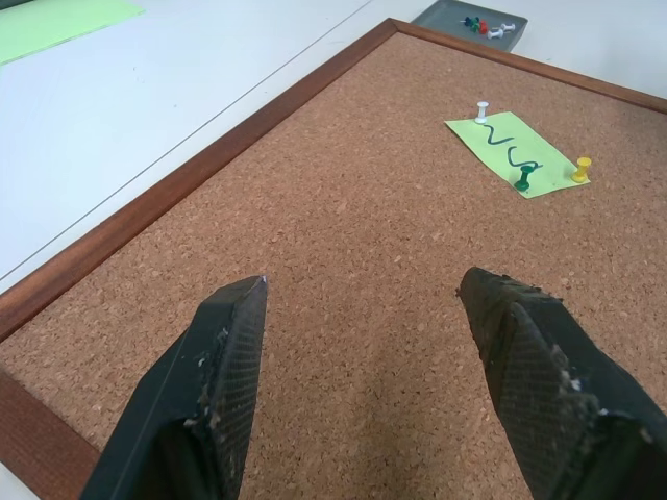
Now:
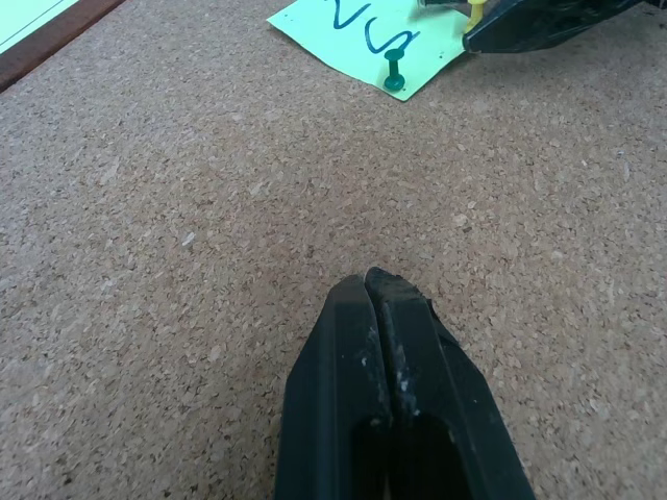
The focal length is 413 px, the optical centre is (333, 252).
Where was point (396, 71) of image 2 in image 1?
[525, 179]
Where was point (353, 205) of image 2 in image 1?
[498, 259]
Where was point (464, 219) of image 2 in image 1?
[566, 281]
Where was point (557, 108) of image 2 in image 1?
[630, 222]
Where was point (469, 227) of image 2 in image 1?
[570, 286]
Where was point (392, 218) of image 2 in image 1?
[522, 271]
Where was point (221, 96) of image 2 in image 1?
[406, 169]
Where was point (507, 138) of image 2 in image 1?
[595, 235]
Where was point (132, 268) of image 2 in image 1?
[364, 269]
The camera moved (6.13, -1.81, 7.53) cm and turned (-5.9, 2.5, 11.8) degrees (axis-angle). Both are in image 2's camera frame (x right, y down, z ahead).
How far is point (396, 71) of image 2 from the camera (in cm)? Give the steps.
Match in image 1: (525, 179)
Lens distortion: small
Corrected for the turn = (525, 179) rotated by (5.9, -2.5, -11.8) degrees = (485, 100)
Parallax in x = 485 - 396 = 89 px
Pixels from centre = 485 - 333 = 152 px
Depth = (focal length * move right - pixels from centre * move ahead) / parallax = (413 * 6.13 - 152 * 7.53) / 89 = (2531.69 - 1144.56) / 89 = 1387.13 / 89 = 15.6 cm
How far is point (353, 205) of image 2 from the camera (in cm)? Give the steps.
Match in image 1: (498, 259)
Lens distortion: small
Corrected for the turn = (498, 259) rotated by (5.9, -2.5, -11.8) degrees = (472, 185)
Parallax in x = 472 - 353 = 119 px
Pixels from centre = 472 - 333 = 139 px
Depth = (focal length * move right - pixels from centre * move ahead) / parallax = (413 * 6.13 - 139 * 7.53) / 119 = (2531.69 - 1046.67) / 119 = 1485.02 / 119 = 12.5 cm
